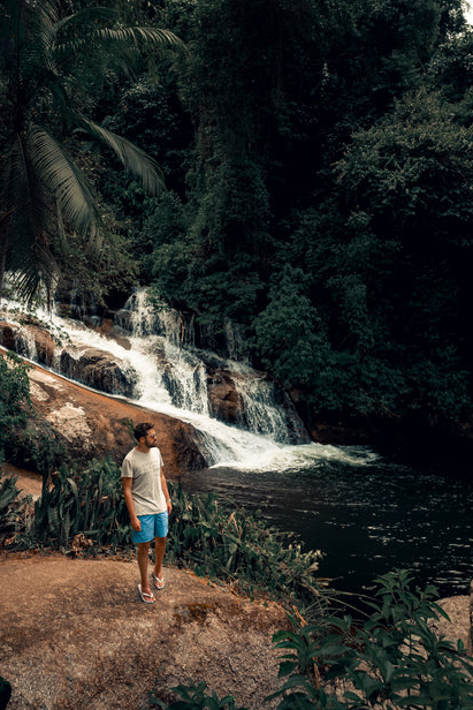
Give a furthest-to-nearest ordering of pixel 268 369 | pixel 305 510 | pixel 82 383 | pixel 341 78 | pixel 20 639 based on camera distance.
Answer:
pixel 341 78 → pixel 268 369 → pixel 82 383 → pixel 305 510 → pixel 20 639

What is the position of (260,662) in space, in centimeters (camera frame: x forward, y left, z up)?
(401, -18, -231)

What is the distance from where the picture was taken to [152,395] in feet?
46.1

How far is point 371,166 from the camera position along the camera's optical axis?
16.2 m

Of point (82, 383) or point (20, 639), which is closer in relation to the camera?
point (20, 639)

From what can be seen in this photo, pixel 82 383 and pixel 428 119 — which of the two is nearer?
pixel 82 383

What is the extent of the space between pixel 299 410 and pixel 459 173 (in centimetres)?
851

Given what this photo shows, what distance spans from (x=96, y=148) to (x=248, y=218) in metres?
8.45

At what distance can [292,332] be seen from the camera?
1594 centimetres

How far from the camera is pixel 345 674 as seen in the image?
1.92 meters

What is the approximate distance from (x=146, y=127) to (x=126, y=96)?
1480 millimetres

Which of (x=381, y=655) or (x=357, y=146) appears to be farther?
(x=357, y=146)

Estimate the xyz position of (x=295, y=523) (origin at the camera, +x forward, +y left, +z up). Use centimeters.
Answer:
(915, -101, -290)

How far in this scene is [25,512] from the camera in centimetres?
600

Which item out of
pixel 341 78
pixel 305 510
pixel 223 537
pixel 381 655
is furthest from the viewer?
pixel 341 78

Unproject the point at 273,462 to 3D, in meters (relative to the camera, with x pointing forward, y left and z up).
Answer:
(13.02, -0.90, -2.64)

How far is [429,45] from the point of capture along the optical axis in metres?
20.7

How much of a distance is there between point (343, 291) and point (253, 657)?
13.7 meters

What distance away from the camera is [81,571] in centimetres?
486

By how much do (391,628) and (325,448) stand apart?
12903 millimetres

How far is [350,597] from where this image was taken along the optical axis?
6726 mm

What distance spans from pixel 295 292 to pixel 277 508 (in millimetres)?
8214

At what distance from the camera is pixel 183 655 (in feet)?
12.6
